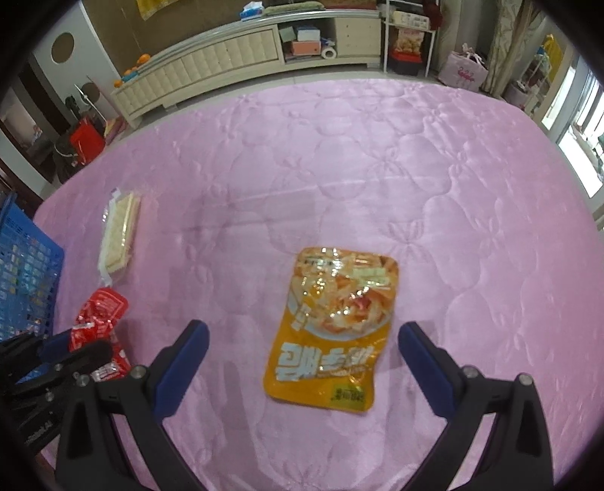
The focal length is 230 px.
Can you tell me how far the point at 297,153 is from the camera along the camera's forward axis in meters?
0.179

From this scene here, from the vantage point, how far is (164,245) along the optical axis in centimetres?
16.3

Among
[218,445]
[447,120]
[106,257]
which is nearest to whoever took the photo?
[218,445]

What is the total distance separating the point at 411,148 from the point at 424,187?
0.147ft

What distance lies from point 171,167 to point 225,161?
6.7cm

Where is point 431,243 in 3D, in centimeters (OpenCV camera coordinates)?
(8.4, -0.9, 13.6)

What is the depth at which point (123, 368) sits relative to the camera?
0.120m

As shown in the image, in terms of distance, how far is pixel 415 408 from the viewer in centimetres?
10.0

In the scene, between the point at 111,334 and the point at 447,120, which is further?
the point at 447,120

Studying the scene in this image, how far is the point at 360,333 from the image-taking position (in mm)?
116

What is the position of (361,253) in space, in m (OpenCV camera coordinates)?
(0.034, -0.002, 0.134)

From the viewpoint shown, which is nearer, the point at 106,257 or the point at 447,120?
the point at 106,257

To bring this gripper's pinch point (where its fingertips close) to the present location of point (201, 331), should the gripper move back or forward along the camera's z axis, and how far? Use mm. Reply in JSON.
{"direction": "back", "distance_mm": 25}

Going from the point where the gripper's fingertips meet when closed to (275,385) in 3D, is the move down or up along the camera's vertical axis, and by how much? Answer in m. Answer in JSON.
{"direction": "down", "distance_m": 0.034}

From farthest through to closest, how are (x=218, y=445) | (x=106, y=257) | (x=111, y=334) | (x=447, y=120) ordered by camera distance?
1. (x=447, y=120)
2. (x=106, y=257)
3. (x=111, y=334)
4. (x=218, y=445)

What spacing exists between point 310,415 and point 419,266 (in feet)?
0.360

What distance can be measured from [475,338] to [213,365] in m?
0.164

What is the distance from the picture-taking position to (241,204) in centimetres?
16.6

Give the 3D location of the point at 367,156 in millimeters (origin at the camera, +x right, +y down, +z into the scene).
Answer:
(52, -81, 169)

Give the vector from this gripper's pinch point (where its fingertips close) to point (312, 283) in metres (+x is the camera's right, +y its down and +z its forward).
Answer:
(0.005, -0.021, 0.004)

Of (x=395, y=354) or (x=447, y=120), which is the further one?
(x=447, y=120)

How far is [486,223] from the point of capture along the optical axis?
135mm

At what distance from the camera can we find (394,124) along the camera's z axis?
0.599ft

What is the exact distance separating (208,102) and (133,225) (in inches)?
50.04

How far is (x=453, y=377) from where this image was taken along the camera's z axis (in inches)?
2.41

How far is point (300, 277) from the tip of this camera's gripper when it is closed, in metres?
0.026

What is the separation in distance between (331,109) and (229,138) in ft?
0.349
